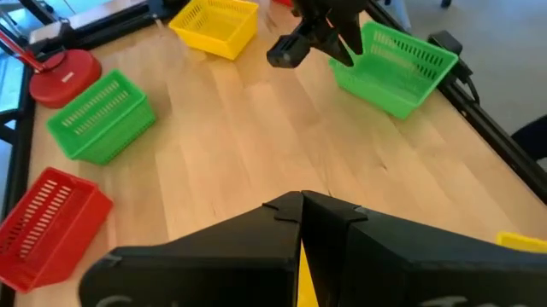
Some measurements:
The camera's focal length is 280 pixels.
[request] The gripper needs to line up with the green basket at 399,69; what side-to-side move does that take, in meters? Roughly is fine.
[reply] Right by 0.20 m.
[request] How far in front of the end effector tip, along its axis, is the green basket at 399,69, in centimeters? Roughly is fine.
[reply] 40 cm.
